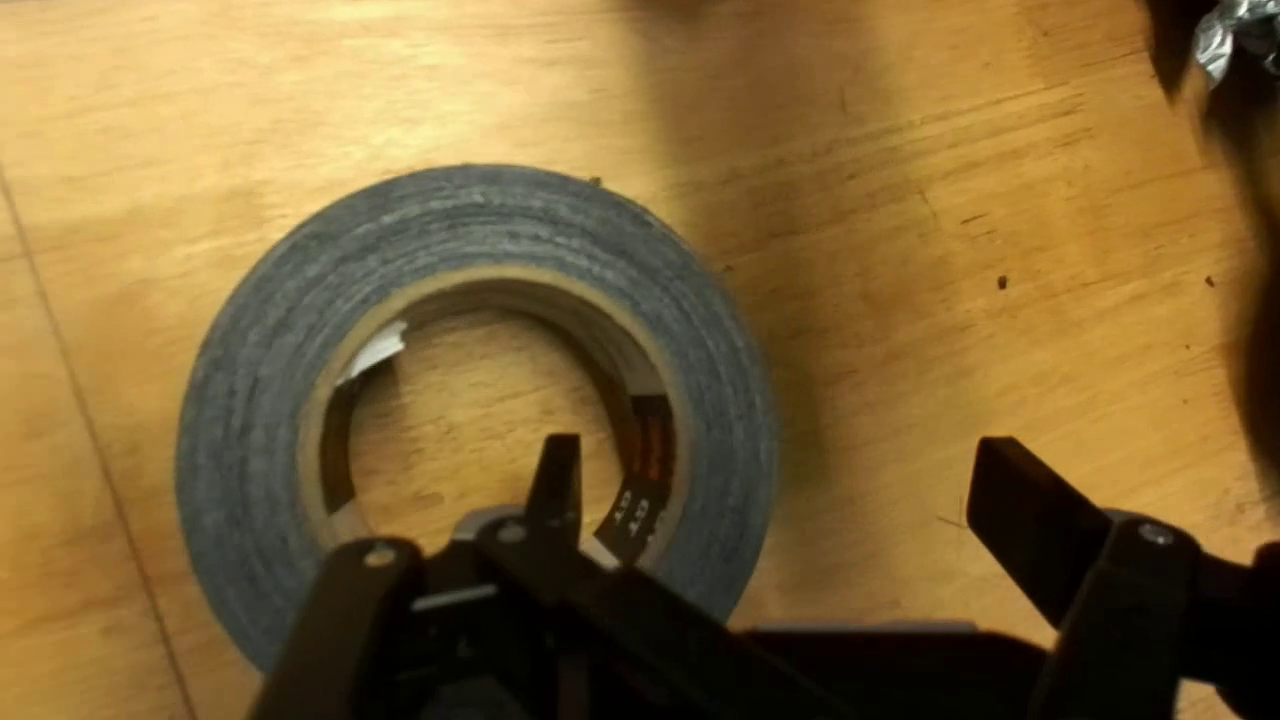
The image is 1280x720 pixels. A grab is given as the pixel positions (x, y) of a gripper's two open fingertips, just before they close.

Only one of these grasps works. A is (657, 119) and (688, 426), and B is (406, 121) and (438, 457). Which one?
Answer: B

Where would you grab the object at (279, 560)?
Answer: [[488, 160], [496, 355]]

